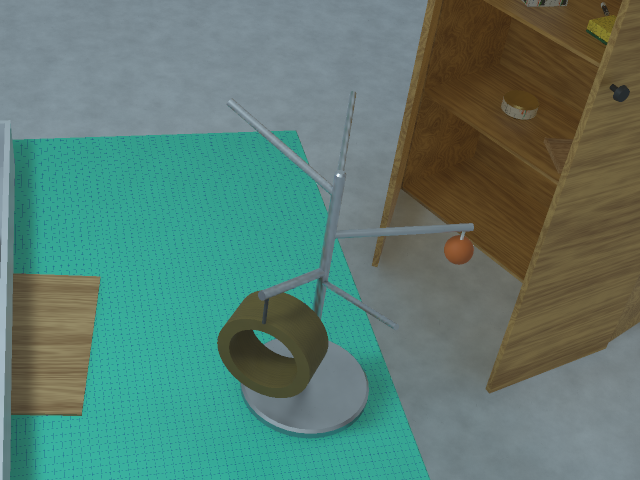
The ball at pixel [458, 250] lies at roughly 98 centimetres from the camera.
For point [417, 256] versus point [301, 62], closer to the camera is point [417, 256].
Between point [5, 221] and point [293, 5], the object deeper in the scene is point [293, 5].
Looking at point [229, 324] and point [13, 184], the one further back is point [13, 184].
From the viewpoint of this photo, point [625, 108] is 159 centimetres away.
The estimated distance from point [301, 62] to the ball at pixel [458, 250] is 205 centimetres.
Point [229, 324] and point [5, 221] sit about 35 centimetres from each other.
